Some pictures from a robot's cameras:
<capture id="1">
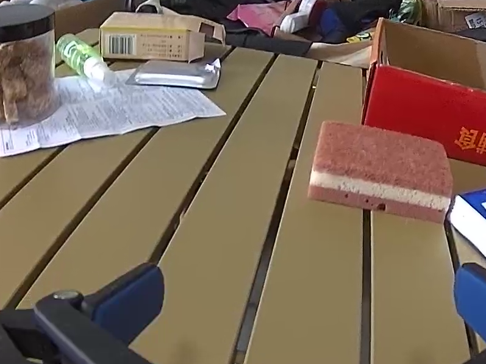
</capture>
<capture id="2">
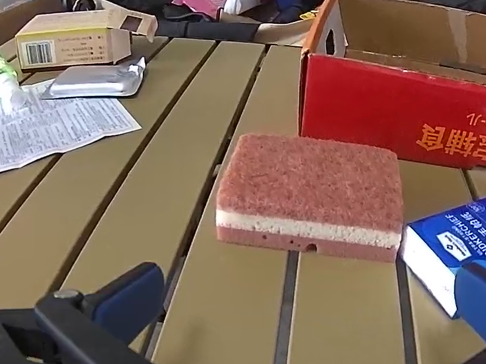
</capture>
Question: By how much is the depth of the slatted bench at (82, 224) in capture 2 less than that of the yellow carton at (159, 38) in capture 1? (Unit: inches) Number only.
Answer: 10.0

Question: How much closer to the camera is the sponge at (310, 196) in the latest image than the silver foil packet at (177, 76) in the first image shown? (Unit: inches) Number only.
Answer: 8.8

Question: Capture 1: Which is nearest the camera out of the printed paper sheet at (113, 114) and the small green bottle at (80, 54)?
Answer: printed paper sheet

